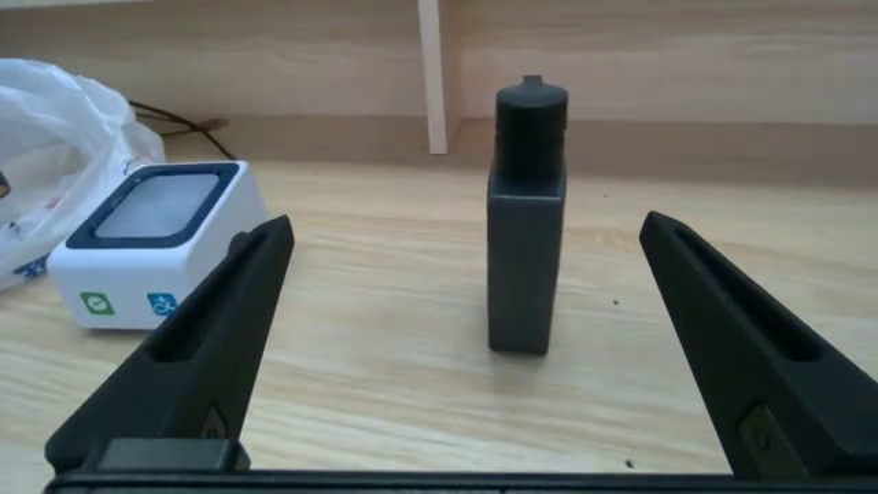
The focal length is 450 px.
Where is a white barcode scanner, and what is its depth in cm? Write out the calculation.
Position in the image: (152, 240)
Edges: (75, 318), (235, 161)
Size in pixels = sqrt((235 - 75)**2 + (318 - 161)**2) = 224 px
Actual size ~ 14.6 cm
Depth = focal length * actual size / size in pixels = 450 * 14.6 / 224 = 29.3 cm
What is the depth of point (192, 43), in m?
0.590
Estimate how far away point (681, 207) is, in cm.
35.8
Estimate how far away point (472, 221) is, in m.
0.370
